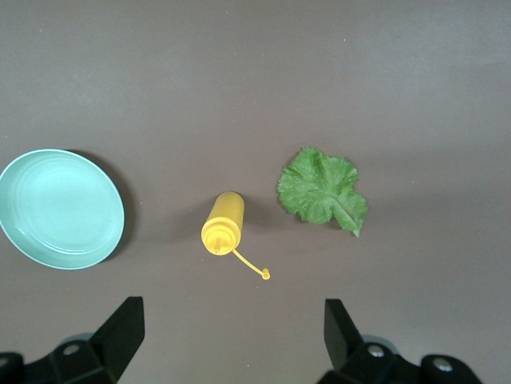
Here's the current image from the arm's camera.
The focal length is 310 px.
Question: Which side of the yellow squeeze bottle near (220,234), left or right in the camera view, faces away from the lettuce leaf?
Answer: left

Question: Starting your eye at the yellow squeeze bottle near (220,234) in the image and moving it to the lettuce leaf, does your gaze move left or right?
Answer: right

